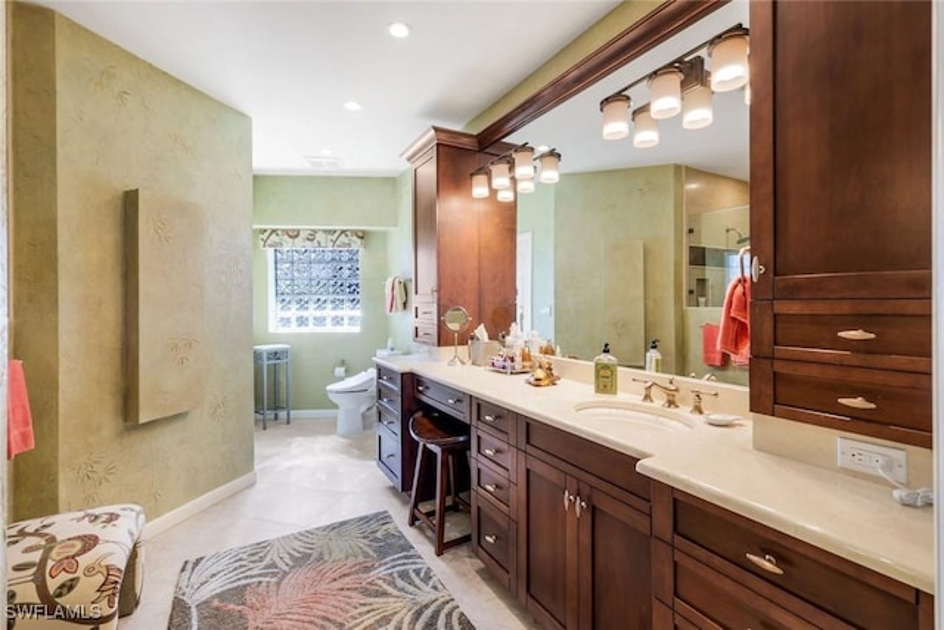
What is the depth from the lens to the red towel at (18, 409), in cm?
180.1
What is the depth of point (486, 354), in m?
3.018
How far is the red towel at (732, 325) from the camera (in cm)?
166.2
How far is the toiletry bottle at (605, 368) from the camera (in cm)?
205.1
